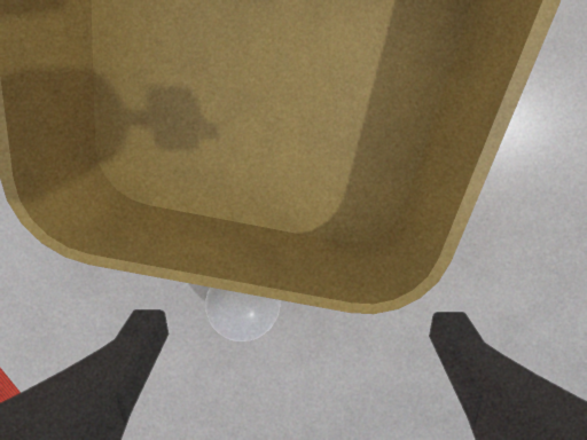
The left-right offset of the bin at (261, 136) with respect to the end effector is 1 inch to the left.
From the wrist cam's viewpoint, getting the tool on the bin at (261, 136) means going up.
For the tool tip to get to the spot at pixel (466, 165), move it 3 inches to the right, 1 inch up and 4 inches forward.
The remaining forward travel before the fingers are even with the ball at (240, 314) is 5 inches.
